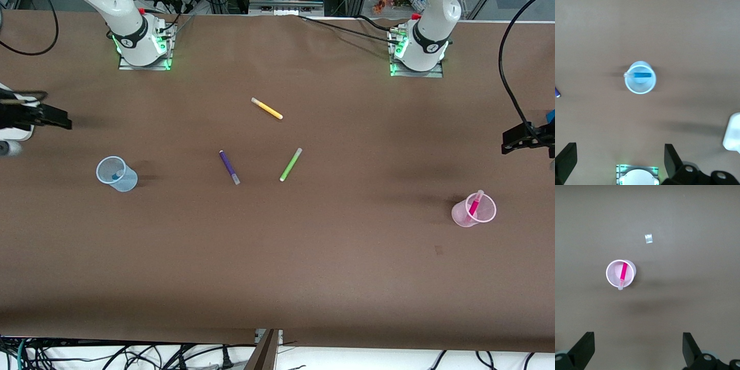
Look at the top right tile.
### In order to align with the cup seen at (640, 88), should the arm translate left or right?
Right

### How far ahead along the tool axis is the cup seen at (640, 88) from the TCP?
12.5 in

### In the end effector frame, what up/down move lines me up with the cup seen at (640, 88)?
1.4 in up

